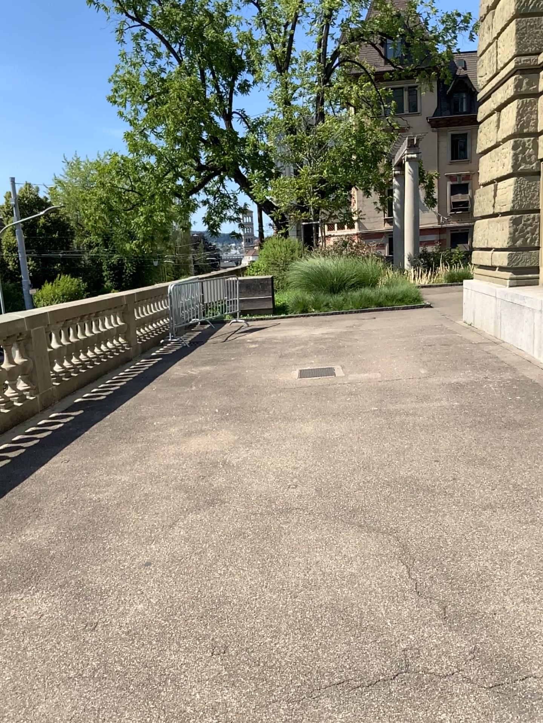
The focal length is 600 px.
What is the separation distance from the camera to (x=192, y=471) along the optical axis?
14.2 ft

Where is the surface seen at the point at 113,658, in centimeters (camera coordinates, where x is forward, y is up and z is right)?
(239, -121, -62)

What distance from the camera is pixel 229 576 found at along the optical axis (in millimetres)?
2912

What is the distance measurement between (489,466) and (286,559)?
5.37 ft

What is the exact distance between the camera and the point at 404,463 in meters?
4.12

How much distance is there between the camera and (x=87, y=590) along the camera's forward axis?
115 inches

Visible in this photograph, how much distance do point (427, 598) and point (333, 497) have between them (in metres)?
1.17

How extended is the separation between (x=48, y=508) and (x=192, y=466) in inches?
40.7

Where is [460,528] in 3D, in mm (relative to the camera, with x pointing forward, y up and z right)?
(3145, -910, 993)

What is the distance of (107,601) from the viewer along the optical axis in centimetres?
280

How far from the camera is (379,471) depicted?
13.2ft

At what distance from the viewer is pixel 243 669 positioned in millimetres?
2244

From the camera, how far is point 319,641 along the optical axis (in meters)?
2.37

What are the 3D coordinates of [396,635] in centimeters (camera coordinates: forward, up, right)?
(236, -110, 49)

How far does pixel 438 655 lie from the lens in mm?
2230

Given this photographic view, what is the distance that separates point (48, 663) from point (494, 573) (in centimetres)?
193
